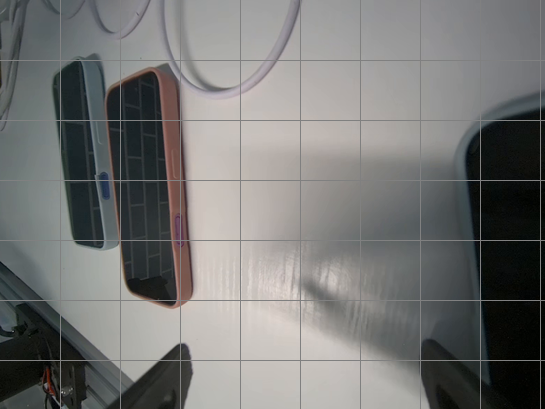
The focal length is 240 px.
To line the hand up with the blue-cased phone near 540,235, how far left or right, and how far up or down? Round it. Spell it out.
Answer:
Right: eight centimetres, then up: five centimetres.
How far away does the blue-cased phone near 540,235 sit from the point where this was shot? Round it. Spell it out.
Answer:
Seven centimetres.
